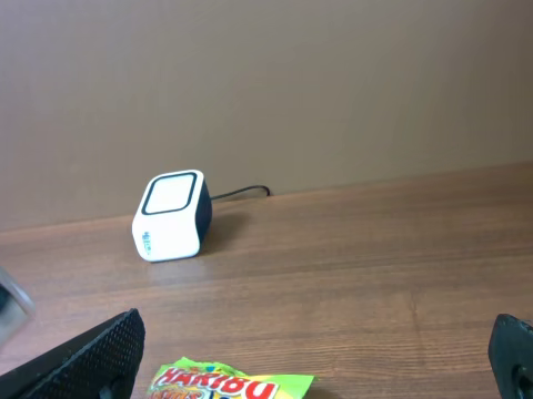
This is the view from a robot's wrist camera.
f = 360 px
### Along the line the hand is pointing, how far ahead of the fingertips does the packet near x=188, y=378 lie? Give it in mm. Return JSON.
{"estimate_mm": 117}

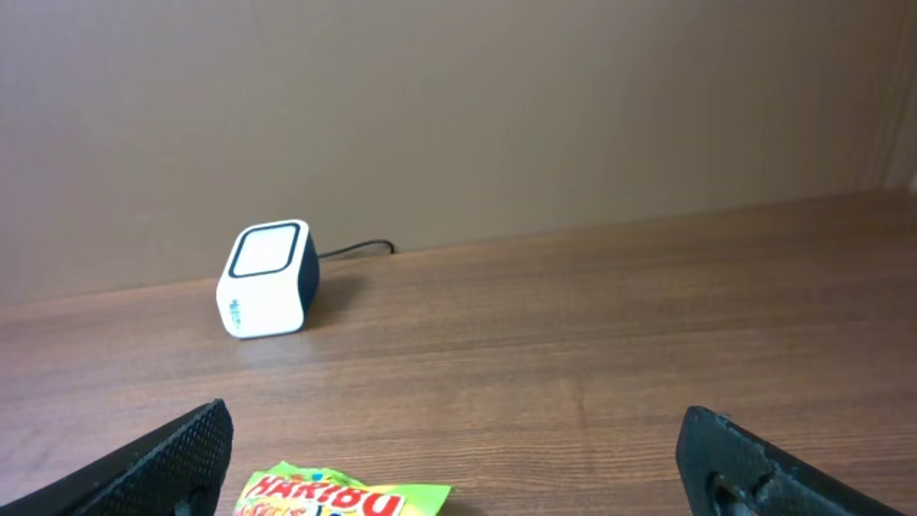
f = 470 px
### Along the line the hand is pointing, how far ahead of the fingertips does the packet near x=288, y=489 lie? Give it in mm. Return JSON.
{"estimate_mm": 117}

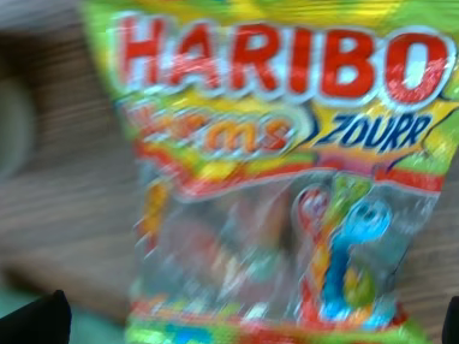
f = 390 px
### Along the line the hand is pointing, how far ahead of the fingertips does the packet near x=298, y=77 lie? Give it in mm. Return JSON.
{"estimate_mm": 48}

